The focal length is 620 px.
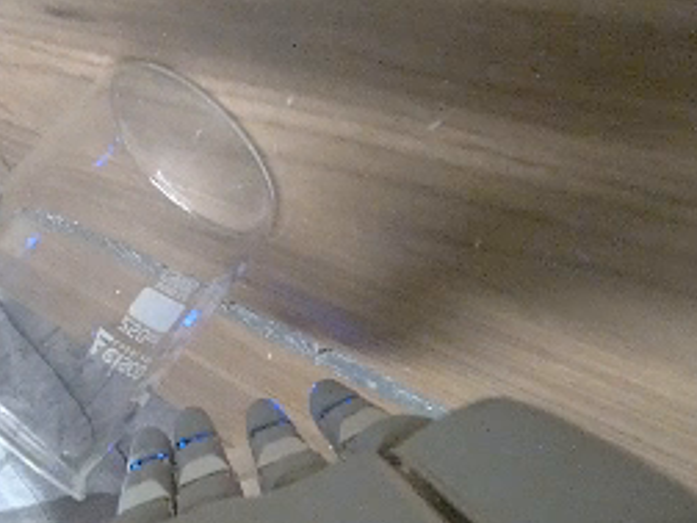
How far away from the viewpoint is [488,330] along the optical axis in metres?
0.178

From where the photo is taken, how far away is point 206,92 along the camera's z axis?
0.545 feet

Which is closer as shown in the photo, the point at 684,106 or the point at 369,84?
the point at 684,106

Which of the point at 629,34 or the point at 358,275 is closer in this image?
the point at 629,34

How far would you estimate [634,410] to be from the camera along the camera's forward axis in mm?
169

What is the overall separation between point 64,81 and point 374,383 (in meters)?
0.151

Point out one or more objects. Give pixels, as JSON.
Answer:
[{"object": "beaker", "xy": [106, 280]}]

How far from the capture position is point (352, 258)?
187 mm

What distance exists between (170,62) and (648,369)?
0.132 metres

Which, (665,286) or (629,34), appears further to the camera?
(665,286)

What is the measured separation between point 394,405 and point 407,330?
0.059 metres

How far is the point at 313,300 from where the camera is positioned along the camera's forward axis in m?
0.220

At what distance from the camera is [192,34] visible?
152 mm

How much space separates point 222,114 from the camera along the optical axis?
167 millimetres

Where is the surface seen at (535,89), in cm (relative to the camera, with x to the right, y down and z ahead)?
(2.9, -2.5, 11.9)

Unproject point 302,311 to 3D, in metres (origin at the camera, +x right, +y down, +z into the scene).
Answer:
(-0.018, 0.017, 0.232)

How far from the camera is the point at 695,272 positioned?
13.0cm

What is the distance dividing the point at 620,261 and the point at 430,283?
1.97 inches
